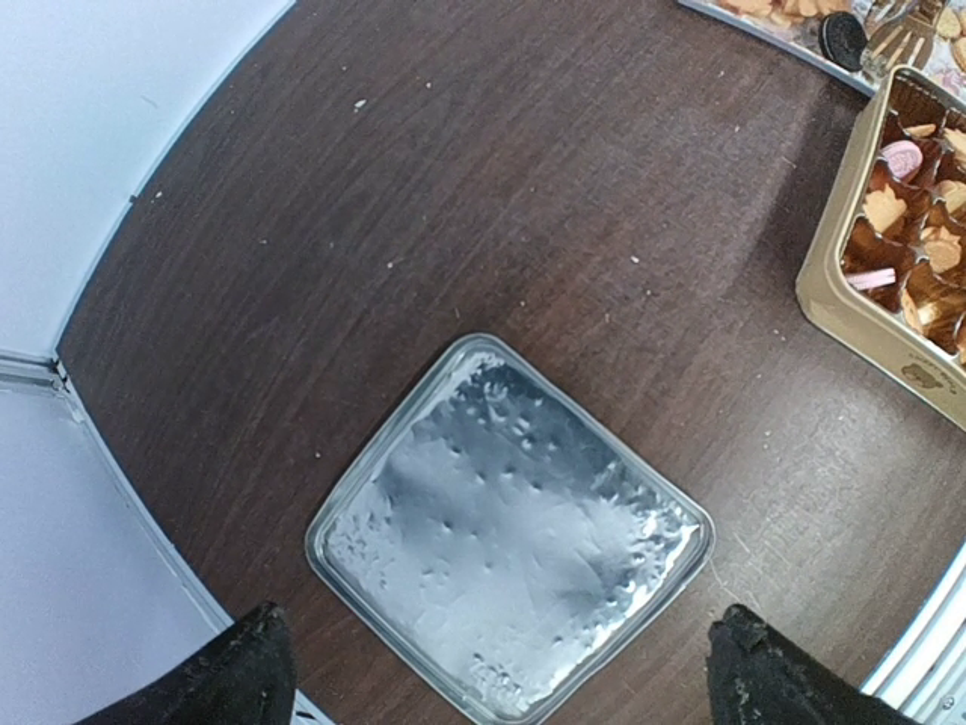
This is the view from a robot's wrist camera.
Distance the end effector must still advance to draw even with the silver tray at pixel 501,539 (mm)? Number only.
155
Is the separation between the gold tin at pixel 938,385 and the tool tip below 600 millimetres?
yes
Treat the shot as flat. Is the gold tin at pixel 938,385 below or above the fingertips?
above
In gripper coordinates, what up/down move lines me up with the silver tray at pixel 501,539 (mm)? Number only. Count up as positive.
-113
